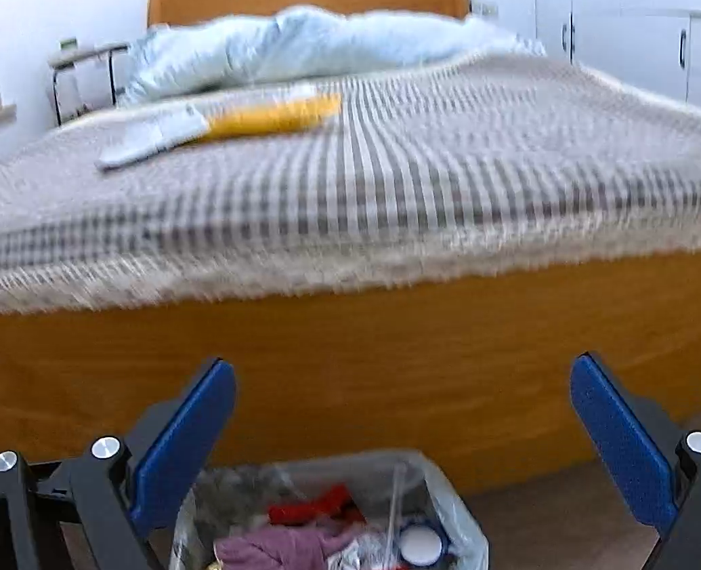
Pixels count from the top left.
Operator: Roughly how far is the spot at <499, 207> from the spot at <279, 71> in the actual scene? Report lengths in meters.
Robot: 1.063 m
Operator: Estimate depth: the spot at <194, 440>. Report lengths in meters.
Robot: 0.089 m
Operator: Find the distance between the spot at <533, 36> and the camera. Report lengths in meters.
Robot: 1.942 m
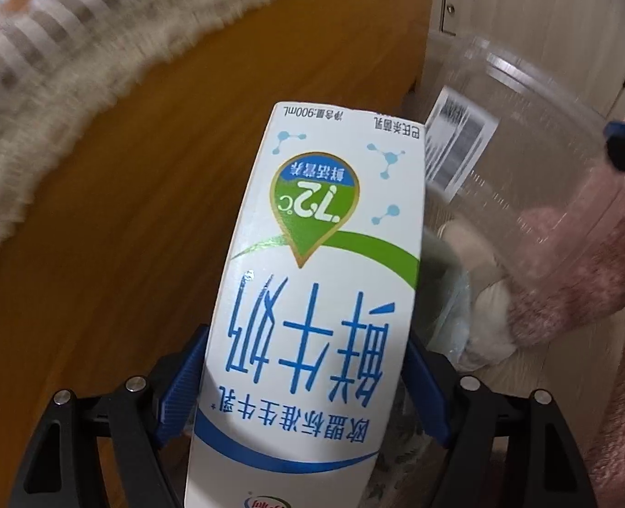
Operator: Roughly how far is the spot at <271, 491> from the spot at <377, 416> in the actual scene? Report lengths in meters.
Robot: 0.044 m
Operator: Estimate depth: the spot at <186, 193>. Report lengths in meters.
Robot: 0.123 m
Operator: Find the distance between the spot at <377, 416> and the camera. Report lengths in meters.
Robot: 0.073 m
